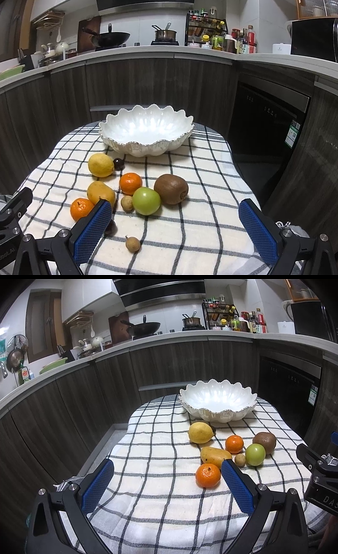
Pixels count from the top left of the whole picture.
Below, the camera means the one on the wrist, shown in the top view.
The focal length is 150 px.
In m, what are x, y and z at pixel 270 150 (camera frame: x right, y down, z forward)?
(0.399, 0.041, 0.513)

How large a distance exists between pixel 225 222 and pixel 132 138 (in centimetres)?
36.6

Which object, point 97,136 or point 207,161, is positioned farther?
point 97,136

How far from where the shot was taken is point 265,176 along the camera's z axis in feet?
1.731

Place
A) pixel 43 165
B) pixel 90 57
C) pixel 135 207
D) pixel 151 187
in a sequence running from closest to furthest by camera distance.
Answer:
pixel 135 207
pixel 151 187
pixel 43 165
pixel 90 57

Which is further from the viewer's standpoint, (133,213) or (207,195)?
(207,195)

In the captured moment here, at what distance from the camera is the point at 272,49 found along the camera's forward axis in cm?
76.1

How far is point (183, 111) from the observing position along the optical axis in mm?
522

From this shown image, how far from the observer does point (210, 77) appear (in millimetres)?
886

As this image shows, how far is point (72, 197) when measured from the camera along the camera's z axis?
0.854 feet

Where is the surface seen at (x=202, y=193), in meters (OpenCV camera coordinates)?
(0.069, 0.113, 0.295)

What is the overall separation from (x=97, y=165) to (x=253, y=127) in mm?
672

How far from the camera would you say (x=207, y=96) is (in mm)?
944

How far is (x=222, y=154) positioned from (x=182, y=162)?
124 mm

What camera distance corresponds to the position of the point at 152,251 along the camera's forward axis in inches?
7.17

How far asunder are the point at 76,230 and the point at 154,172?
29.5cm

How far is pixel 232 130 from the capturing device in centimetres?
93.9
